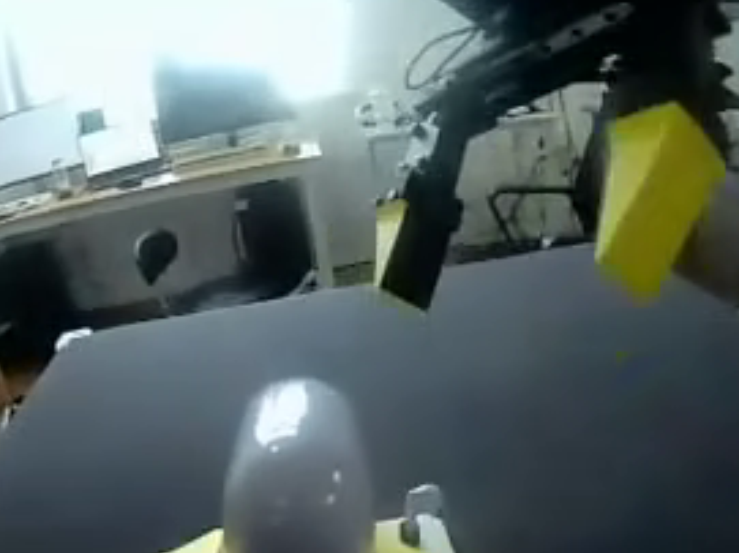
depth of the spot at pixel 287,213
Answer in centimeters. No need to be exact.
Estimated at 234 centimeters.
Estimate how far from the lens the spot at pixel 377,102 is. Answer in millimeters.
Depth: 2285 millimeters.
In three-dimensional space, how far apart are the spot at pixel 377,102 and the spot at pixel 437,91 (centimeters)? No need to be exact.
I get 216 centimeters.
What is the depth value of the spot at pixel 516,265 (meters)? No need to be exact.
About 0.64 meters.
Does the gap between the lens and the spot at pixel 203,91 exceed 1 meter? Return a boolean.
True
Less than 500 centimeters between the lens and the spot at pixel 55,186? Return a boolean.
True
